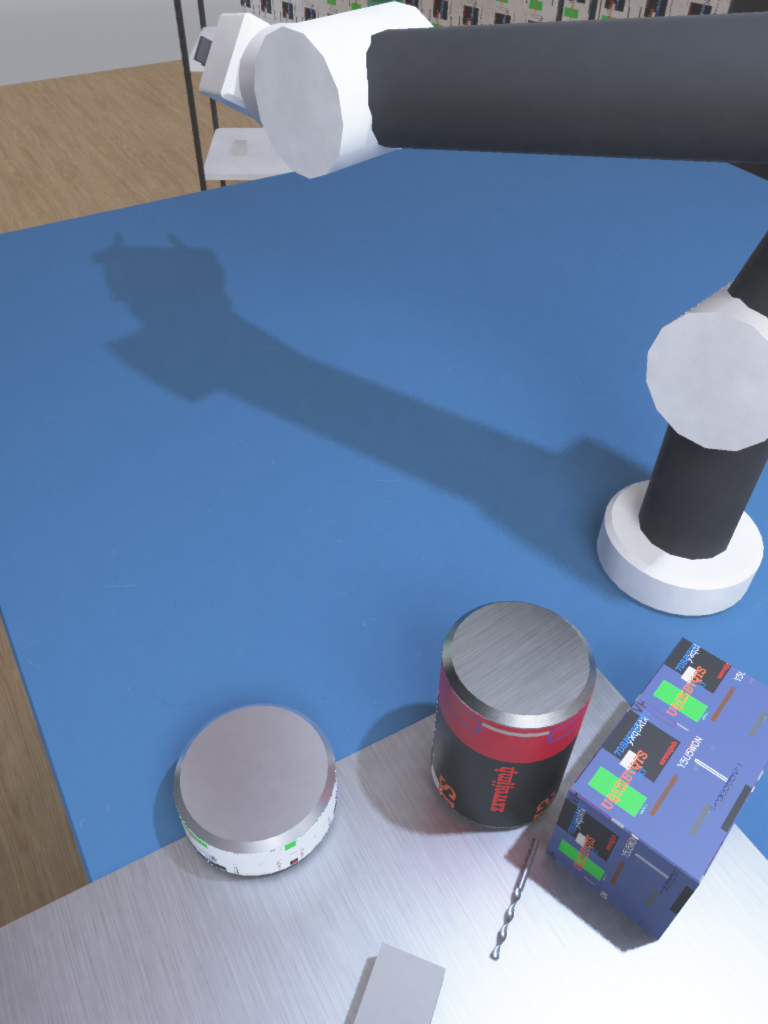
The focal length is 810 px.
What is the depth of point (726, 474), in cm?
48.3
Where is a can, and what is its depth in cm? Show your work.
Pixel: (256, 788)
Endpoints: (231, 709), (284, 868)
Span in the image = √((284 - 231)² + (868 - 709)²) = 168 px
Physical span ≈ 8.8 cm
Distance from the camera = focal length · physical span / span in the image = 810 · 8.8 / 168 = 42.4 cm
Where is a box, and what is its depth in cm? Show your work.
Pixel: (666, 787)
Endpoints: (595, 890), (751, 677)
Span in the image = √((751 - 595)² + (890 - 677)²) = 264 px
Physical span ≈ 13.6 cm
Distance from the camera = focal length · physical span / span in the image = 810 · 13.6 / 264 = 41.7 cm
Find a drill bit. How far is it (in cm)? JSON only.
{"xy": [516, 895], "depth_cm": 41.0}
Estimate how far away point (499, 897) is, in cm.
41.2
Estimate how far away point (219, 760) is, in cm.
42.6
